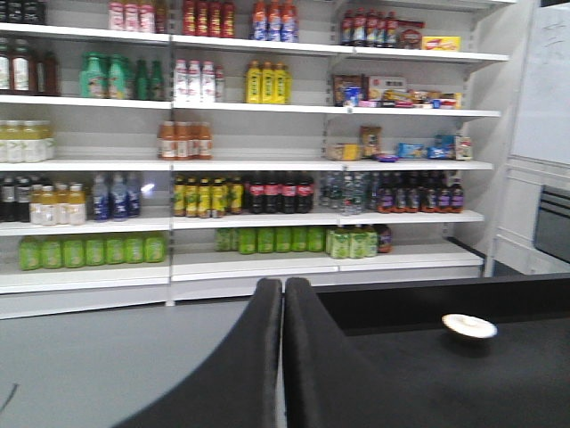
**Between point (105, 56) and point (112, 175), how far is it? In centimetres, please. Number only.**
55

**Give me the depth of point (60, 209). In centimetres, please. Number only.**
202

**For this image, determine the depth of point (182, 69). In centimetres, please. Number only.**
209

**Which object lies further away from the lens, point (422, 119) or point (34, 219)?**
point (422, 119)

**Distance from point (422, 119) to point (60, 209)? In centimetres, please. Number only.**
204

